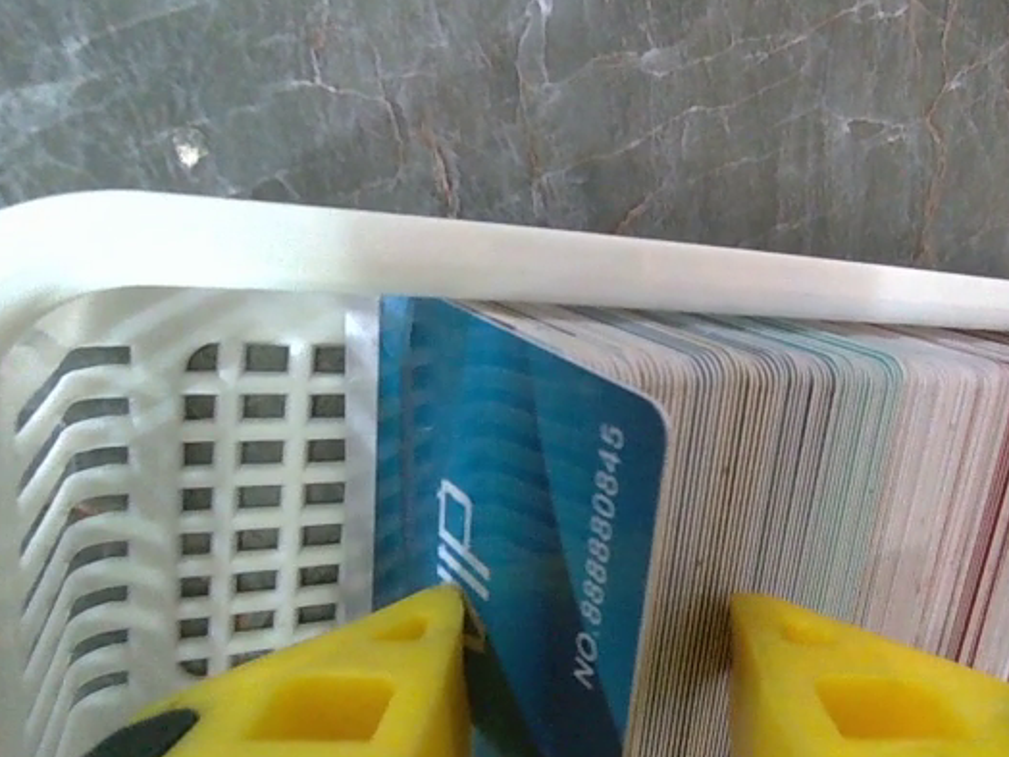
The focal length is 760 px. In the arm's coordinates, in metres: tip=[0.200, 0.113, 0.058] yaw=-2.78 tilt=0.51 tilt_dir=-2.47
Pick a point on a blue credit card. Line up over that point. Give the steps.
Blue credit card: at (518, 461)
Spot straight below the gripper: (609, 631)
Offset right in the picture ≈ -0.011 m
Offset up in the picture ≈ 0.025 m
Picture right, in the arm's axes = (cos(yaw), sin(yaw)) = (cos(-2.78), sin(-2.78)) = (-0.935, -0.354)
Picture up, in the arm's axes = (-sin(yaw), cos(yaw)) = (0.354, -0.935)
Move = offset right · picture right + offset up · picture up = -0.011 · (-0.935, -0.354) + 0.025 · (0.354, -0.935) = (0.019, -0.019) m
Target = tip + move = (0.200, 0.113) + (0.019, -0.019) = (0.219, 0.094) m
Distance to move = √(0.019² + (-0.019)²) = 0.027 m
Lined up before moving (within 0.02 m)? 0.027 ≥ 0.02, so no
